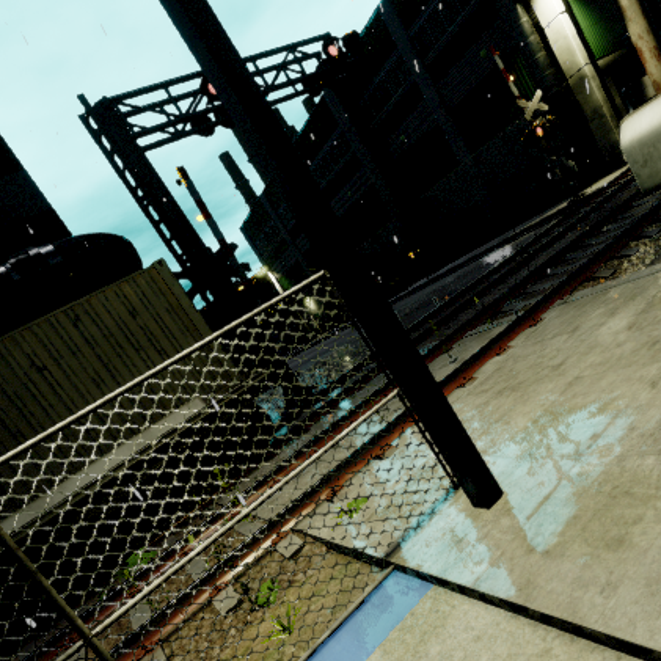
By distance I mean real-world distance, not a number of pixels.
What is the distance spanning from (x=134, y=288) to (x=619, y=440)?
8324 millimetres

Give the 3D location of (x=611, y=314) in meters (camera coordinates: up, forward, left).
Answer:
(0.16, 5.57, -3.22)

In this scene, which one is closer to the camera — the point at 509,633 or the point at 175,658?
the point at 509,633

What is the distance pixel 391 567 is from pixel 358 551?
20.7 inches

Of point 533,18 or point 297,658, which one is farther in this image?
point 533,18

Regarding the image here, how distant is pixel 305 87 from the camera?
1740 cm

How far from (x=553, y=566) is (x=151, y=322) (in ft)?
27.2

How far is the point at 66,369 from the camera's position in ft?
28.2

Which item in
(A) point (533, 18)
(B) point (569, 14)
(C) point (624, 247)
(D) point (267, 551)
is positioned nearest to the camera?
(D) point (267, 551)

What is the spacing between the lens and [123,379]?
8904mm

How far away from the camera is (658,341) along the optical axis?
13.7 feet

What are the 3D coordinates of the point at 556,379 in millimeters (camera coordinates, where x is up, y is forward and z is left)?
(-494, 4753, -2229)

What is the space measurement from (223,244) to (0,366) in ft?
27.6

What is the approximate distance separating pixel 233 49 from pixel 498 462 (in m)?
3.34

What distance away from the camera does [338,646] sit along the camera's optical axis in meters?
3.01

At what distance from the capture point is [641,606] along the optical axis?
6.15ft

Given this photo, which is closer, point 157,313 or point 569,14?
point 157,313

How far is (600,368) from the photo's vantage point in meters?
4.38

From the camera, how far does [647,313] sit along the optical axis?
496cm

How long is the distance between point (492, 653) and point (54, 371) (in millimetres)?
8264

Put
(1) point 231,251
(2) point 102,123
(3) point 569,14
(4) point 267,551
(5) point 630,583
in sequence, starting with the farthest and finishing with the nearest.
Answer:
(3) point 569,14, (1) point 231,251, (2) point 102,123, (4) point 267,551, (5) point 630,583

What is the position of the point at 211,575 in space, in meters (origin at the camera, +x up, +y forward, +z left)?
(-2.44, 4.79, 1.18)

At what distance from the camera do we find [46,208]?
1348 cm
